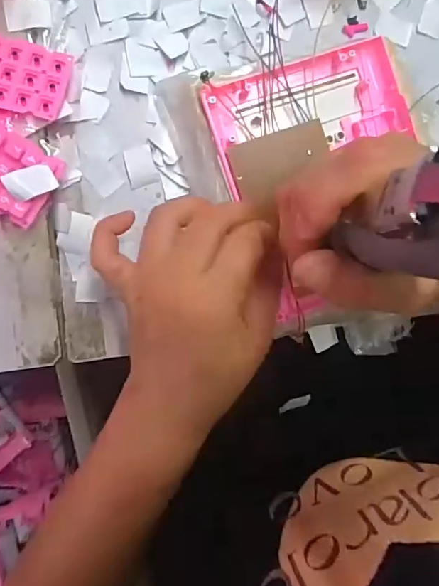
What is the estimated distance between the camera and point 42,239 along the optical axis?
1.068 ft

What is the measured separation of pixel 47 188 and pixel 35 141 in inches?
1.59

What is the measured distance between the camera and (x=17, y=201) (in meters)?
0.297

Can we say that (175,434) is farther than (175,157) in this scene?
No

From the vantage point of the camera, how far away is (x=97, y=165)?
33.1 centimetres

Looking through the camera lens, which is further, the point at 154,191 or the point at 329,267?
the point at 154,191

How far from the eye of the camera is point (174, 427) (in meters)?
0.266

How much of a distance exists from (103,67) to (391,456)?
320 mm

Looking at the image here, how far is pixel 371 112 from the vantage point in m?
0.307

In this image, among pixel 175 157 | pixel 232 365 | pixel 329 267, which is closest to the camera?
pixel 329 267

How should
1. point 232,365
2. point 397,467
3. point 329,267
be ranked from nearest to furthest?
point 329,267, point 232,365, point 397,467

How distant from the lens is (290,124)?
0.998 ft

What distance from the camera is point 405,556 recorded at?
23.4 cm

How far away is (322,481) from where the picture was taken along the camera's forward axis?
0.985 feet

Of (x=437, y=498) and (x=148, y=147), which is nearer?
(x=437, y=498)

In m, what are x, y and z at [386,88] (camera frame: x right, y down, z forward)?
(0.115, -0.141, 0.299)

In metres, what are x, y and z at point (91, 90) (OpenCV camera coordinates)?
(-0.092, -0.146, 0.319)

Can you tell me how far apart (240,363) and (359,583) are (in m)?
0.107

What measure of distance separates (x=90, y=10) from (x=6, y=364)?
25.4 cm

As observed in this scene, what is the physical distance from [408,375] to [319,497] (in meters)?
0.165

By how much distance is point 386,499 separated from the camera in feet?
0.872

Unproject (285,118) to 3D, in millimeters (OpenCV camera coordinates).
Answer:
(46, -120, 304)

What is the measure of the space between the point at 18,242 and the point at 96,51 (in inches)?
5.74
